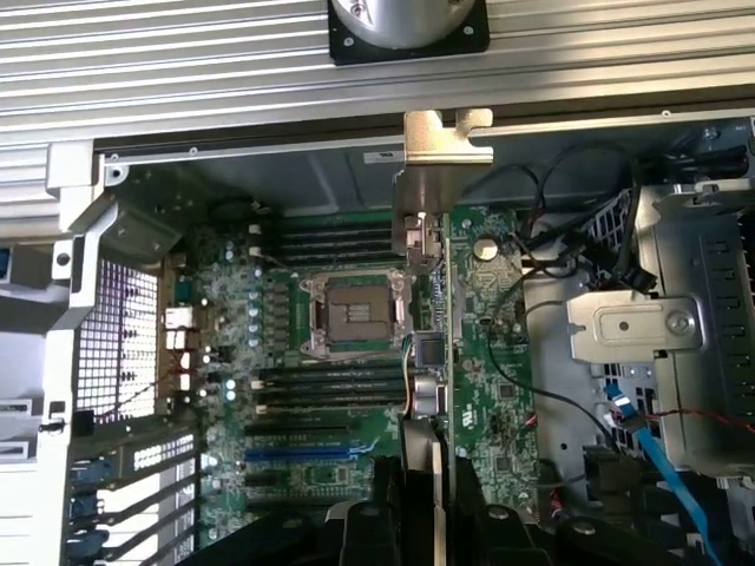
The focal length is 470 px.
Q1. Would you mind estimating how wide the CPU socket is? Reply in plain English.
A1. Looks like 8.7 centimeters.

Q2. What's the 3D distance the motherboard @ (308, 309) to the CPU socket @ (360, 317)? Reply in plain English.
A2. They're about 4.7 centimeters apart.

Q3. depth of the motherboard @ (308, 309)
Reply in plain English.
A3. Approximately 41.1 centimeters.

